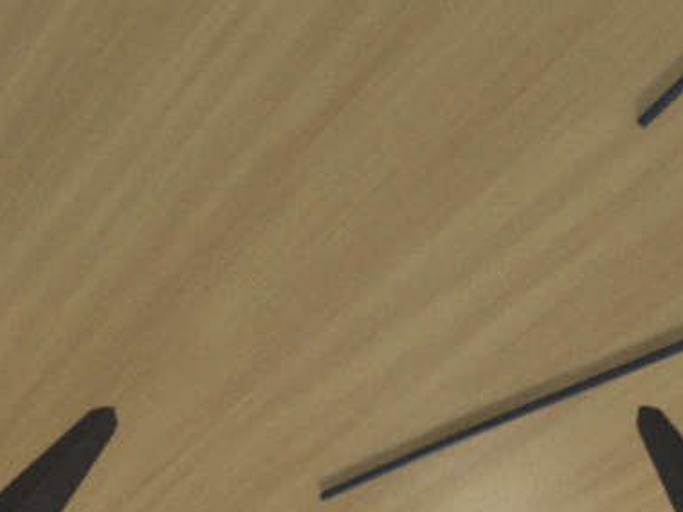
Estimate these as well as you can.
depth reading for the spot at pixel (x=478, y=91) = 16.6 cm
the spot at pixel (x=4, y=446) distance from lens = 26.8 cm
the spot at pixel (x=467, y=143) depth value = 17.4 cm
d(the spot at pixel (x=260, y=36), the spot at pixel (x=314, y=256)) = 7.5 cm
